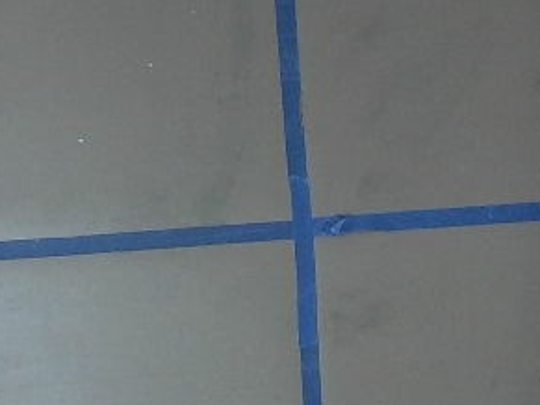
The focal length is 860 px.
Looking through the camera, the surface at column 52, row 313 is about 44.9 cm away.
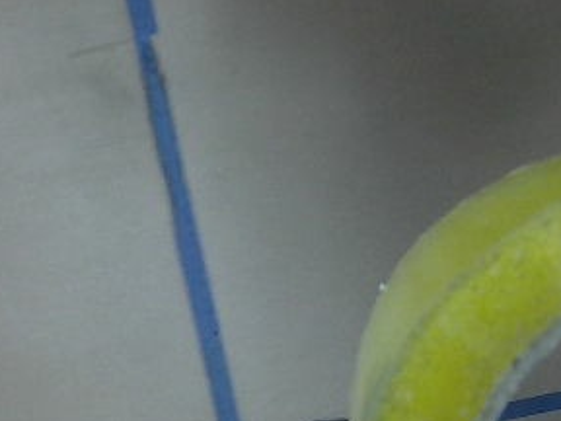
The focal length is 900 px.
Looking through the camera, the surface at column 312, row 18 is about 35.4 cm away.
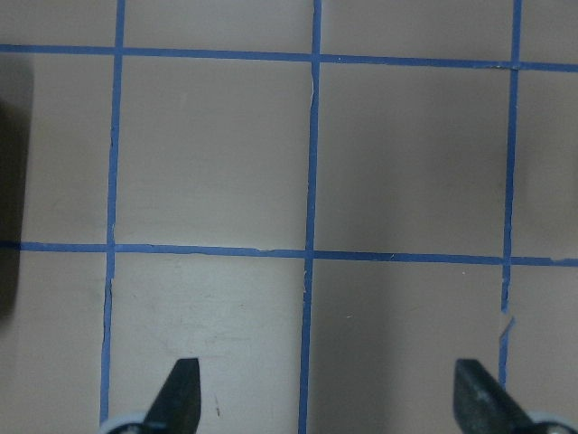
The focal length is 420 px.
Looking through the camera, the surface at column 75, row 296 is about 50.4 cm away.
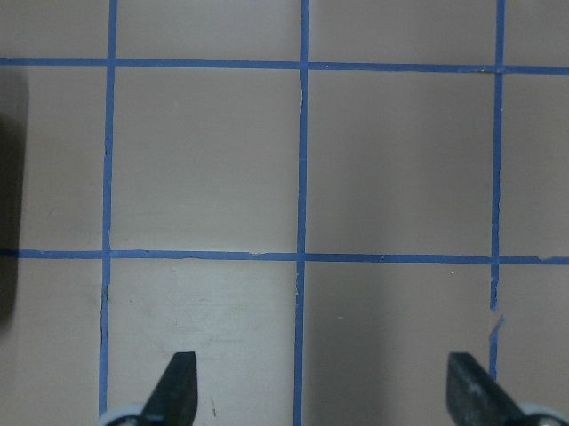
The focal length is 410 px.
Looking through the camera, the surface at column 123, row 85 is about 51.0 cm away.
